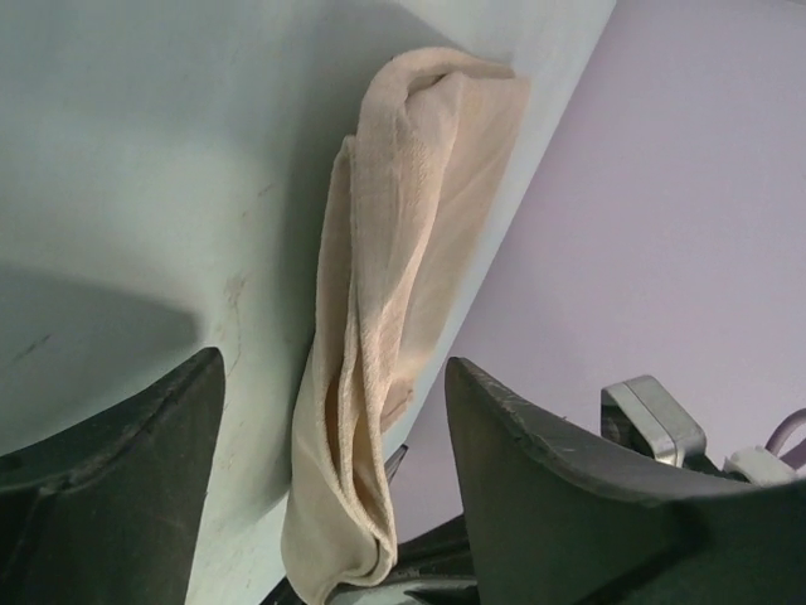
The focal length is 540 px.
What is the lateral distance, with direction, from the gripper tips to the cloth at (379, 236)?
0.012 meters to the right
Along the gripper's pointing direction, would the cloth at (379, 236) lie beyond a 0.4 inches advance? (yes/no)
Yes
